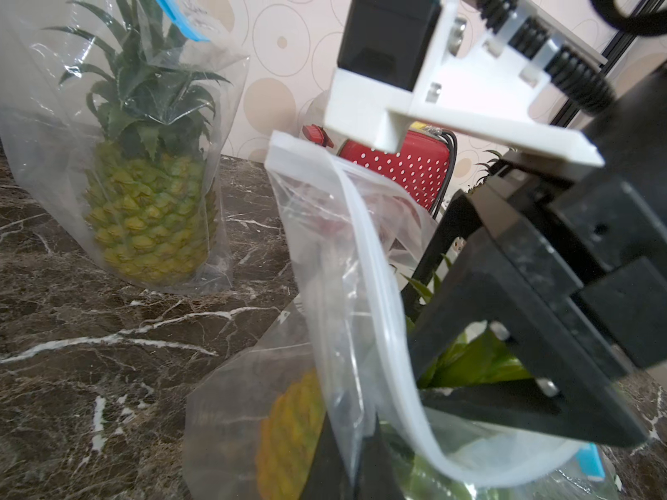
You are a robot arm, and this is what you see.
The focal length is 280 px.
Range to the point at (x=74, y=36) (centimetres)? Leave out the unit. 19.9
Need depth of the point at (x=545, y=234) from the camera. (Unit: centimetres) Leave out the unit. 7.6
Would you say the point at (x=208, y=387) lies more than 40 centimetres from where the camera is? No
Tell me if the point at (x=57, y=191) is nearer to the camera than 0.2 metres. No
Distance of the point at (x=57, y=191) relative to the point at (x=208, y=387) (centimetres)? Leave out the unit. 20.4
